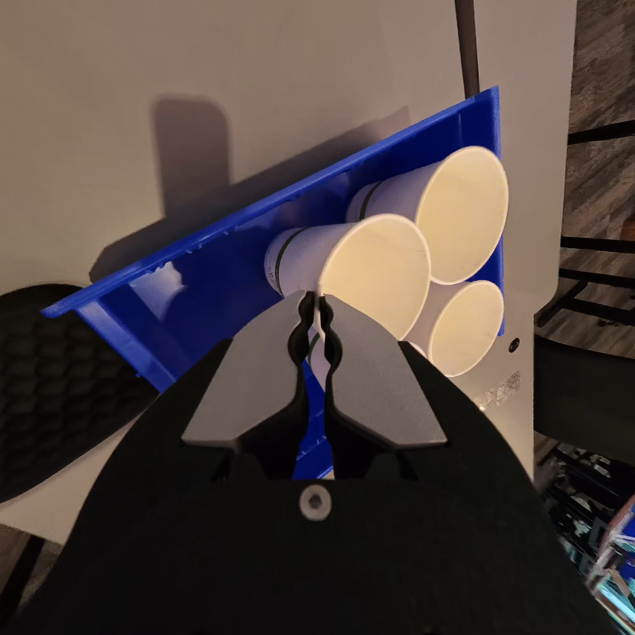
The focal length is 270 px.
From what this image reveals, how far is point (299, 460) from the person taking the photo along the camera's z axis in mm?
242

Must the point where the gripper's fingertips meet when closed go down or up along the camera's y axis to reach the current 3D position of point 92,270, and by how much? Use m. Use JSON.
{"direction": "up", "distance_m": 0.025}

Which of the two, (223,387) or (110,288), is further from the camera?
(110,288)

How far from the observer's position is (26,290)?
0.178 meters

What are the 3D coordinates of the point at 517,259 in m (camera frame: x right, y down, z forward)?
(0.311, -0.090, 0.414)

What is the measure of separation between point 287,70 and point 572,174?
6.998 feet

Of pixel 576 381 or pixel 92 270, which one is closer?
pixel 92 270

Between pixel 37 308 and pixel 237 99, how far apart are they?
201 mm

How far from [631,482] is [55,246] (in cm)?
459.4

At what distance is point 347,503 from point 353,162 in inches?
6.06

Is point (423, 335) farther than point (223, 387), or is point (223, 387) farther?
point (423, 335)

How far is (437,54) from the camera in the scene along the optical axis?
0.249m

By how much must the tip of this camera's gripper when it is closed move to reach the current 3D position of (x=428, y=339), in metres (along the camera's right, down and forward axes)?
(0.090, 0.027, 0.071)

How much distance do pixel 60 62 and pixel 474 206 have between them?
0.904 ft

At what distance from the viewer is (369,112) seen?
24.2 centimetres

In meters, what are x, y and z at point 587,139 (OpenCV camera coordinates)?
(0.714, -0.471, 0.704)

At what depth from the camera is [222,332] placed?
25.0 cm

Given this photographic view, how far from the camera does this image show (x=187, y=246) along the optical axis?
127 mm

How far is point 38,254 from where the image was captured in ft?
0.592

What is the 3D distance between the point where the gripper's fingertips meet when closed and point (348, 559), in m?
0.112

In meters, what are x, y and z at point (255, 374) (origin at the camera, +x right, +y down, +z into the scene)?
(-0.019, 0.017, 0.080)

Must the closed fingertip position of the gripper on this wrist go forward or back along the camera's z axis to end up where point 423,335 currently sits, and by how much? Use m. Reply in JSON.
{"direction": "forward", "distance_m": 0.076}

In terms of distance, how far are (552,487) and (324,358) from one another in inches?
211.33

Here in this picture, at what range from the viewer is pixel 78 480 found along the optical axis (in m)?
0.242

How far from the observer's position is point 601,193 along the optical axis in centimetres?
176.0

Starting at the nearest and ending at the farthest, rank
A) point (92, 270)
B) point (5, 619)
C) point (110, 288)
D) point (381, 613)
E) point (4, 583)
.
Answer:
point (381, 613) < point (110, 288) < point (92, 270) < point (5, 619) < point (4, 583)

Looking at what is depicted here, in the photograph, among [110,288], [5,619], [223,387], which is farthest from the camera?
[5,619]
